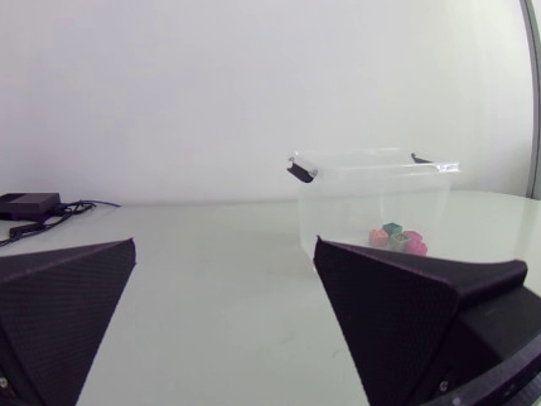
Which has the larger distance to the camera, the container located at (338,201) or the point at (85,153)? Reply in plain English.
It's the point at (85,153).
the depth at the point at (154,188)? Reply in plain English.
Around 778 millimetres.
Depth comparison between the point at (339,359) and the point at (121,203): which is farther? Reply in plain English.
The farther one is the point at (121,203).
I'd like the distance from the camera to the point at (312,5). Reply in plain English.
Close to 680 millimetres.
